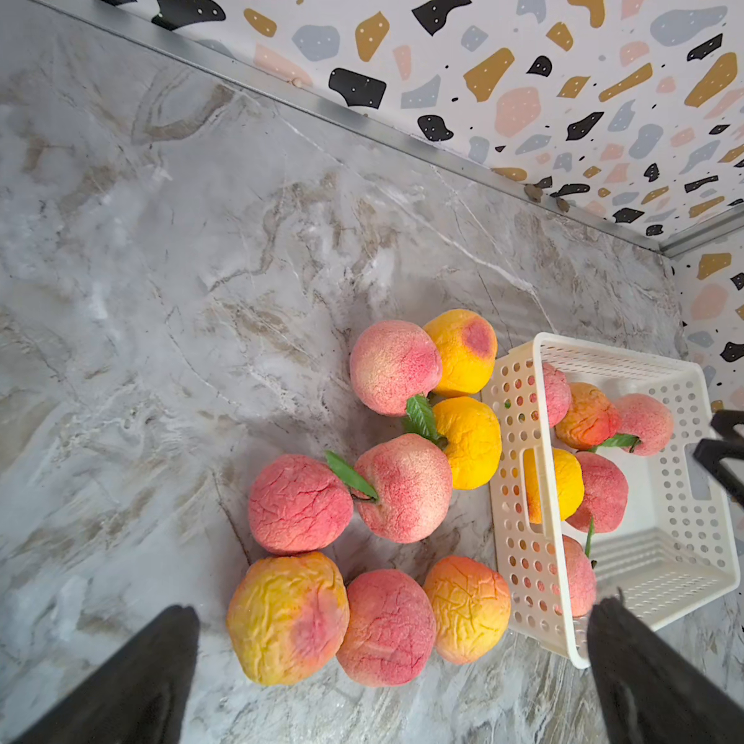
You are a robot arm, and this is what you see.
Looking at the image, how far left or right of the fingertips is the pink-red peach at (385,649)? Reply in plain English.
Something like 0.2 inches to the left.
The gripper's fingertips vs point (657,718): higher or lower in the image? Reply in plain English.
In the image, the gripper's fingertips appear higher than point (657,718).
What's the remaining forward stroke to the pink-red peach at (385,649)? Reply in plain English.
About 4.0 inches.
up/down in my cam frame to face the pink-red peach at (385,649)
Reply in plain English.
Go down to aim at the pink-red peach at (385,649).
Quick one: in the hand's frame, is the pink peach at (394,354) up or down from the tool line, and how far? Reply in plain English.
In the gripper frame, the vertical correction needed to align with the pink peach at (394,354) is 1.1 inches down.
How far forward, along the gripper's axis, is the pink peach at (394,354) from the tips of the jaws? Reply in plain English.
About 8.4 inches, forward only.
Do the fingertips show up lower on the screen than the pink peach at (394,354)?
Yes.
